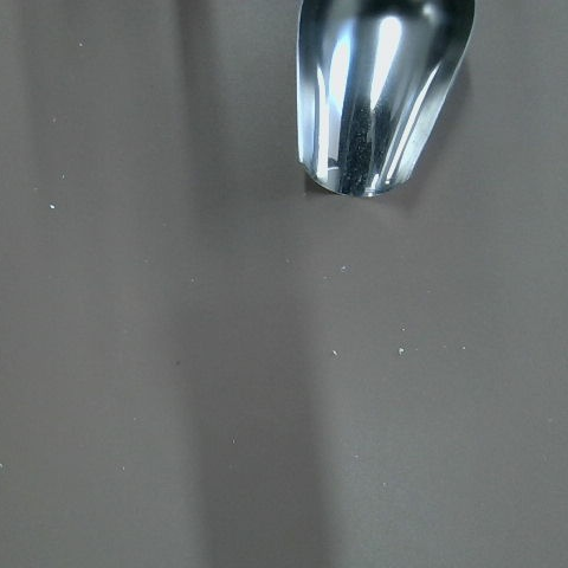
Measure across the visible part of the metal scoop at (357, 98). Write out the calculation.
Actual size ≈ 8.4 cm
Edges: (298, 98), (445, 98)
Size in the image = 445 − 298 = 147 px
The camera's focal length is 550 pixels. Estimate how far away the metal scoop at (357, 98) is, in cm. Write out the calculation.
Depth = focal length × actual size / size in the image = 550 × 8.4 / 147 = 31.4 cm
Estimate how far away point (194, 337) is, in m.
0.377
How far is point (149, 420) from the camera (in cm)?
38.5
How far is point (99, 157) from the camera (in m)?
0.394
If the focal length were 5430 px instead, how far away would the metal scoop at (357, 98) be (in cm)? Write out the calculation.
Depth = focal length × actual size / size in the image = 5430 × 8.4 / 147 = 310.3 cm
